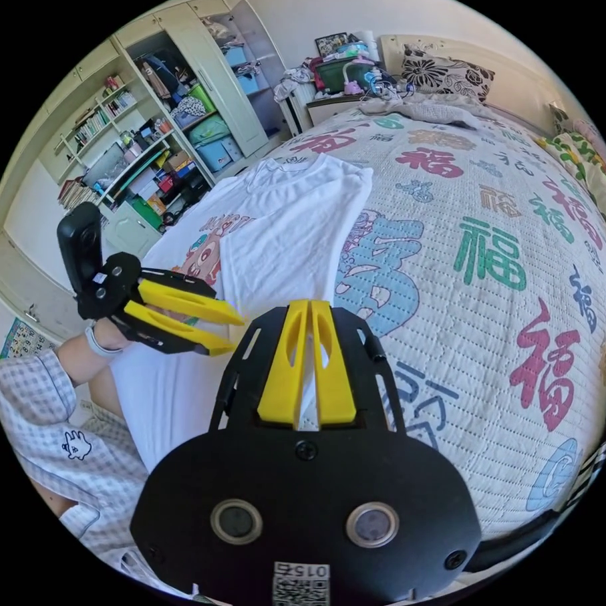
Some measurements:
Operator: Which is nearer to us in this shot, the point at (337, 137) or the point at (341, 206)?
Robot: The point at (341, 206).
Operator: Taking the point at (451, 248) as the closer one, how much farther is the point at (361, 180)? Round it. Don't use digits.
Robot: Ten centimetres.
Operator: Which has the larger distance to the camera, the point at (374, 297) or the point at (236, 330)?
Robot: The point at (236, 330).
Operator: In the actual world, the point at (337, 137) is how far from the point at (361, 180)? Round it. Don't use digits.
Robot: Thirty centimetres.
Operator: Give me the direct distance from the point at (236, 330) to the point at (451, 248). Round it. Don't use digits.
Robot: Twenty-five centimetres.
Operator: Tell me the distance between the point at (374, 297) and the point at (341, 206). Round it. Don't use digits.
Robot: Fifteen centimetres.
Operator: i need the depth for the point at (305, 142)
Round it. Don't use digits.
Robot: Forty-six centimetres.
